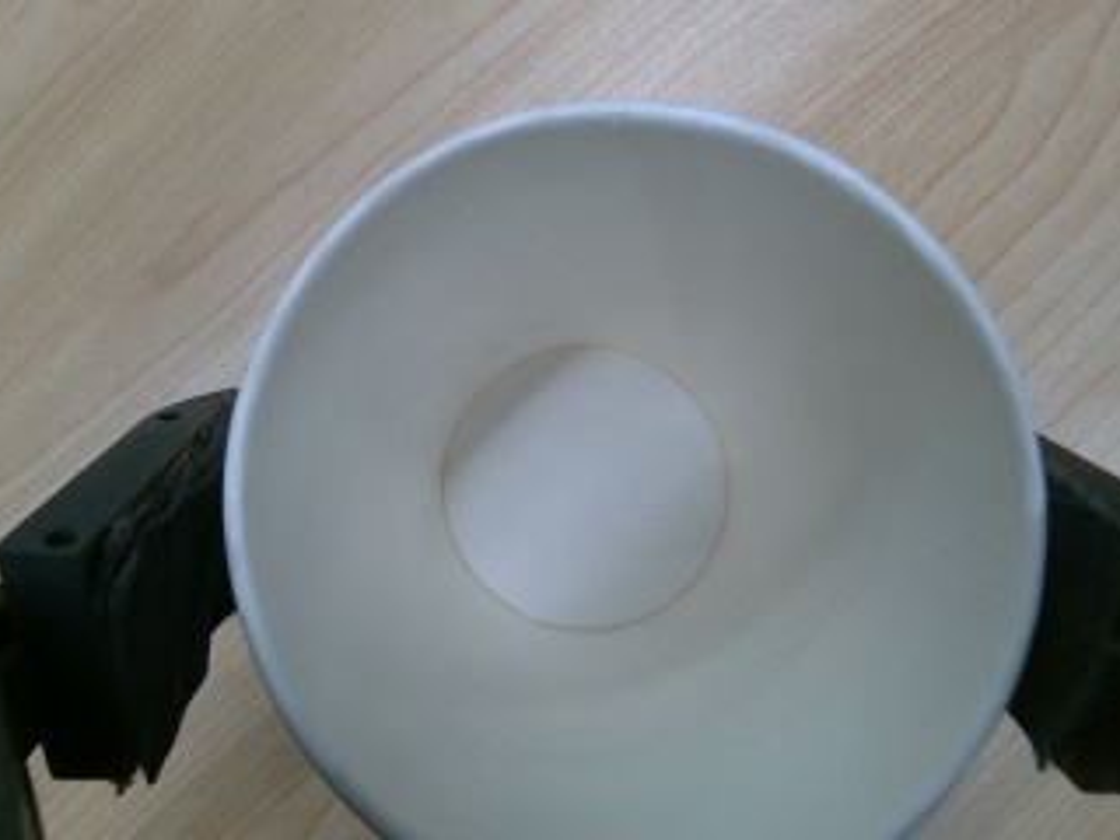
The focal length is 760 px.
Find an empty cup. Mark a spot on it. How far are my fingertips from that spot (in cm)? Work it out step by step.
Where the fingertips would meet: at (554, 433), depth ≈ 11.2 cm
Empty cup: at (638, 509), depth ≈ 14.1 cm
Ahead = object depth - fingertip depth = 14.1 - 11.2 = 2.9 cm
Right of the fingertips ≈ 1.8 cm
Down from the fingertips ≈ 1.4 cm
Distance = √(ahead² + right² + down²) = √(2.9² + 1.8² + 1.4²) = 3.7 cm
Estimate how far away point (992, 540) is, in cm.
7.4
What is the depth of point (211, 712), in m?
0.148
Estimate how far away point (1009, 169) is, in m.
0.147
